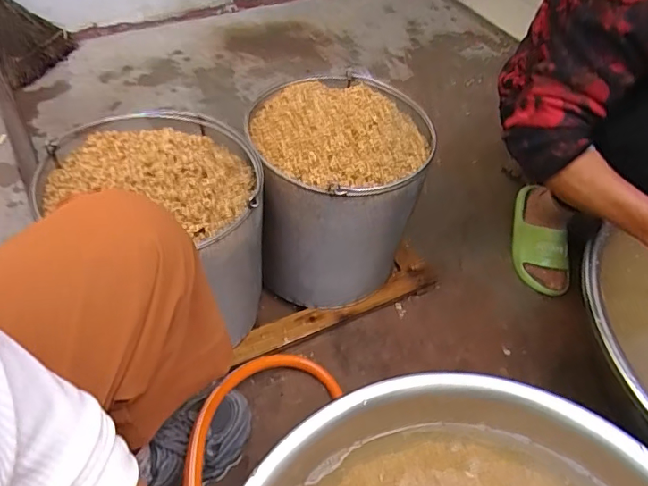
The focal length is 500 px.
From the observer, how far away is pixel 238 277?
0.725m

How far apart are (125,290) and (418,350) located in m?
0.651

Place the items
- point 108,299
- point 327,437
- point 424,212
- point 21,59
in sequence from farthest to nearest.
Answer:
point 21,59, point 424,212, point 327,437, point 108,299

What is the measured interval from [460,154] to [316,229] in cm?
65.9

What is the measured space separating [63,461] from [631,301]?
878 mm

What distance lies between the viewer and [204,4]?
1.515 metres

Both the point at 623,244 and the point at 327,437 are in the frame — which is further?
the point at 623,244

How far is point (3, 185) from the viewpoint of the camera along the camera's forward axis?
76.9 centimetres

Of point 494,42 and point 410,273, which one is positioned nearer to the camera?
point 410,273

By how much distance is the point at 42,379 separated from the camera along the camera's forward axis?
27.7 centimetres

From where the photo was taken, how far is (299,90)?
2.724 feet

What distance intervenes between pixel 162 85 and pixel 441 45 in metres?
0.887

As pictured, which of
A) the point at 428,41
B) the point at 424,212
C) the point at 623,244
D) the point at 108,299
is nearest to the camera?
the point at 108,299

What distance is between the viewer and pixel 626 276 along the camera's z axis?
2.850 feet

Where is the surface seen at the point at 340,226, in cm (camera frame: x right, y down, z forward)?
(2.4, -2.4, 74.0)

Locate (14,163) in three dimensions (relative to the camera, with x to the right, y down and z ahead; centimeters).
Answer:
(-49.6, -12.7, 80.3)

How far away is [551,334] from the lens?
3.182 ft

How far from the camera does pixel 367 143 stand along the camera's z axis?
28.38 inches

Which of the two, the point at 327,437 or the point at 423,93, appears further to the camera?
the point at 423,93

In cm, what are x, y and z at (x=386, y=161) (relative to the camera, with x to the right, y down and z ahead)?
(9.1, -11.9, 72.7)

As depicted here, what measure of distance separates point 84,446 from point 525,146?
62.4cm

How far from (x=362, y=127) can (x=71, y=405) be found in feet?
1.787

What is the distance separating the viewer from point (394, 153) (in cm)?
73.3
